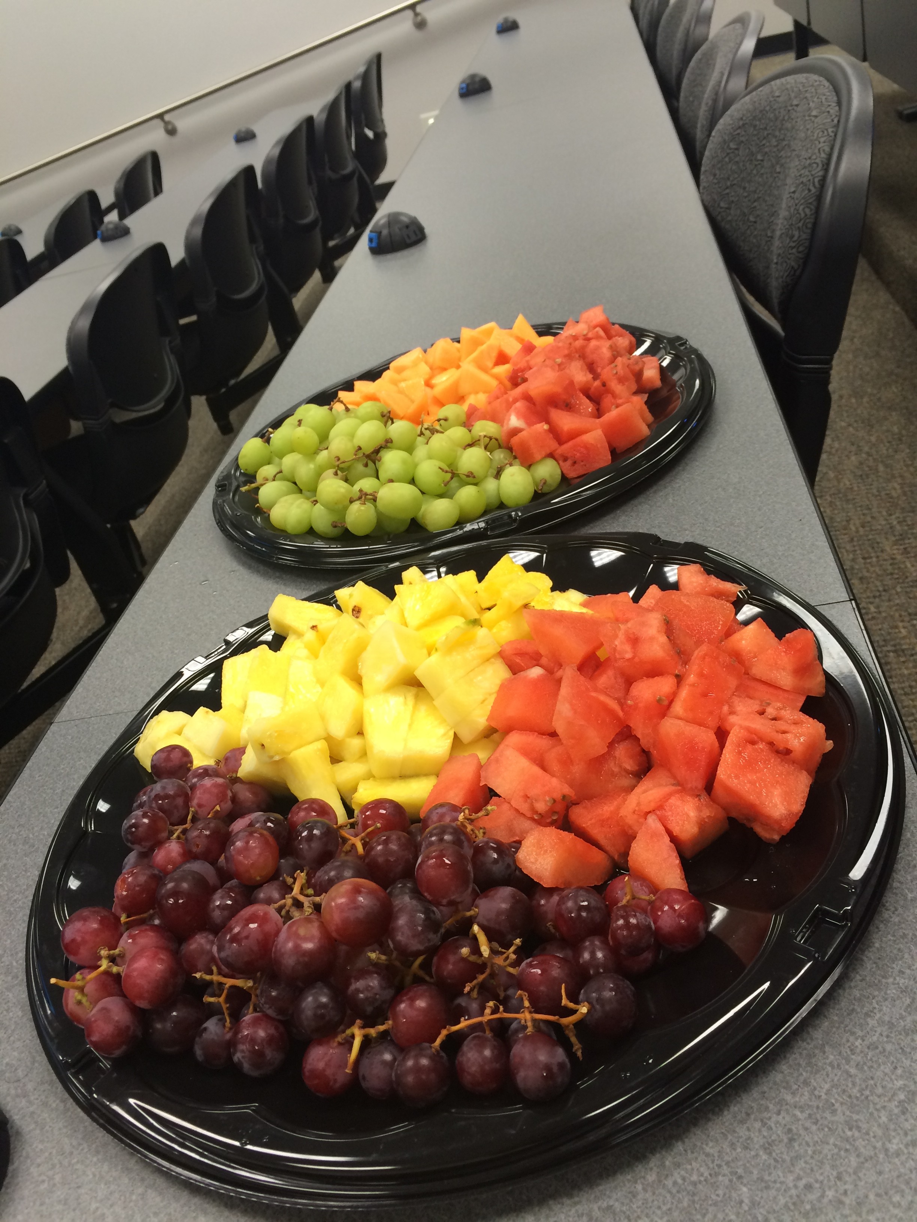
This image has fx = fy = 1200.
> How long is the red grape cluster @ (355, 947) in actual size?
approximately 0.270 m
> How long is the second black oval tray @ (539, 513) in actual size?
approximately 0.344 m
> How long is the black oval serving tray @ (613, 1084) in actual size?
approximately 0.370 m
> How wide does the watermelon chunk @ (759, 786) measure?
approximately 0.038 m
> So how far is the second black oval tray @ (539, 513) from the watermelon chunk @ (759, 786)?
approximately 0.300 m
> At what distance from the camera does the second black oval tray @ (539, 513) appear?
approximately 0.793 m
